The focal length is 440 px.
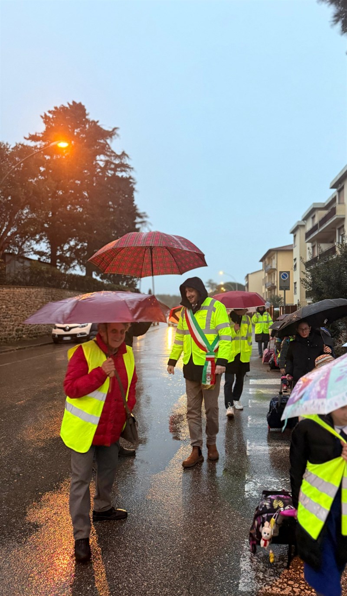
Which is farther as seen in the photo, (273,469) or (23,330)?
(23,330)

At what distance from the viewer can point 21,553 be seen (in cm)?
303

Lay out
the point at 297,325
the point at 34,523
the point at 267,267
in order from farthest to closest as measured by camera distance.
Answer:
the point at 267,267, the point at 297,325, the point at 34,523

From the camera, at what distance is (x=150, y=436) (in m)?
5.86

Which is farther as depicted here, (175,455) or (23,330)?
(23,330)

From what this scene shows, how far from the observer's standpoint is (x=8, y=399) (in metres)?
7.97

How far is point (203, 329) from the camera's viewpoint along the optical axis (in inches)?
185

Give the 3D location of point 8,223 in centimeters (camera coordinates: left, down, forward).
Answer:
(934, -426, 2512)

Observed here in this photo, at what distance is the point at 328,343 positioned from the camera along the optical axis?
584 cm

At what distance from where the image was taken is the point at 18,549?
10.1 ft

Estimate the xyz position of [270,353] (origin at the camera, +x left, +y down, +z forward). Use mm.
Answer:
(-2975, 1711, 13656)

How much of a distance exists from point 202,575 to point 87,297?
6.16 feet

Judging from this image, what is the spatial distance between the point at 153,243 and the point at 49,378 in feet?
22.9

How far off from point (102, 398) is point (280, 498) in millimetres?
1395

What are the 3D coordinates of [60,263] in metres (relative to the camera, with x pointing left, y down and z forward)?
(8.88, -2.74, 34.97)

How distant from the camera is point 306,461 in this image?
2.12 metres

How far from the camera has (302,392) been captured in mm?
1887

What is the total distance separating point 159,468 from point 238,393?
2.95 metres

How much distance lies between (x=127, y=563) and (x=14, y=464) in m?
2.36

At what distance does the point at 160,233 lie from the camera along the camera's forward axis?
14.9 feet

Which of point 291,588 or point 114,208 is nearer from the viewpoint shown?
point 291,588

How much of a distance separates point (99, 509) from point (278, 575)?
1.44 metres

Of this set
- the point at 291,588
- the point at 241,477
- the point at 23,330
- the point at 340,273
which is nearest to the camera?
the point at 291,588
